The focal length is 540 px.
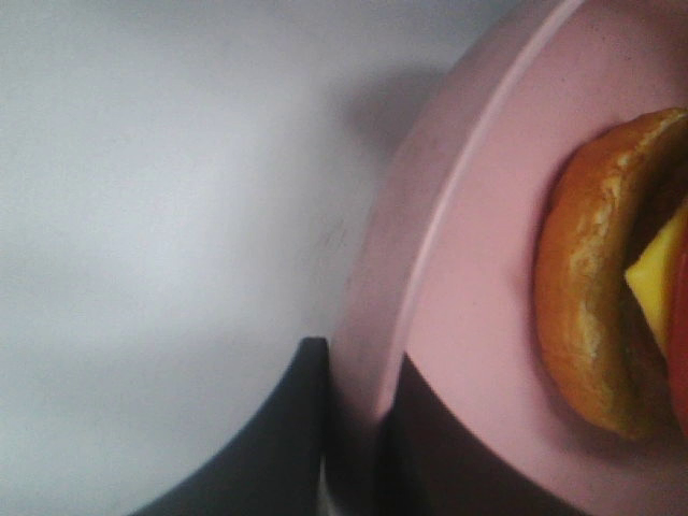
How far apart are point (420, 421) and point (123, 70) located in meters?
0.133

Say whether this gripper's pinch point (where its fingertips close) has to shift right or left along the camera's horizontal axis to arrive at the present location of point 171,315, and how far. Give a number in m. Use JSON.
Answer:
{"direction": "left", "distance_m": 0.058}

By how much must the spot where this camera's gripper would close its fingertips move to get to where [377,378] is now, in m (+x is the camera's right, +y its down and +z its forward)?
(0.005, -0.009, -0.037)

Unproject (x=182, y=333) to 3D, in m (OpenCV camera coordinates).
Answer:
(-0.056, 0.033, 0.185)

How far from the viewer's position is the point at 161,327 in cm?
18.1

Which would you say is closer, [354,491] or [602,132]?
[354,491]

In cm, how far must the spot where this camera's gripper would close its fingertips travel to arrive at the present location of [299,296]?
9.1

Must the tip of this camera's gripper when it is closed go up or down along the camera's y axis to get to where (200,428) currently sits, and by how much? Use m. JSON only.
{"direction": "down", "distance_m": 0.038}

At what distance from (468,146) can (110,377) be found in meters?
0.144

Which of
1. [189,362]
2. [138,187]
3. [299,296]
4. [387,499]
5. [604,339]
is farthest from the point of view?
[299,296]

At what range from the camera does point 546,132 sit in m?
0.149

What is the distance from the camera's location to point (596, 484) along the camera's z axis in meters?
0.170

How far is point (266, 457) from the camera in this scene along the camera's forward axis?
7.2 cm

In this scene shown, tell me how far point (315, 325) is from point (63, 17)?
0.134m

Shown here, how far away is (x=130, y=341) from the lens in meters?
0.176

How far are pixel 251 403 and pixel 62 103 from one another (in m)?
0.122

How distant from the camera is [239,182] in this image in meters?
0.186

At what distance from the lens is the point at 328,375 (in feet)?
0.328

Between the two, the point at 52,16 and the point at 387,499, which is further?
the point at 52,16

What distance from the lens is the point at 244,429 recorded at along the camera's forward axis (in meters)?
0.080

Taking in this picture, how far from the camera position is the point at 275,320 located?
0.673ft

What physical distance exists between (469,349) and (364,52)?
120 mm

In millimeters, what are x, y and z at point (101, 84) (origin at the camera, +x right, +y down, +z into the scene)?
(-70, -44, 157)

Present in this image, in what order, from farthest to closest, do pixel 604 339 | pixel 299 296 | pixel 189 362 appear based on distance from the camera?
pixel 299 296, pixel 189 362, pixel 604 339

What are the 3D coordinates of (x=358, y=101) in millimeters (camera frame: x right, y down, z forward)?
(6, -53, 207)

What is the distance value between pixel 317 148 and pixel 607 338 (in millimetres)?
115
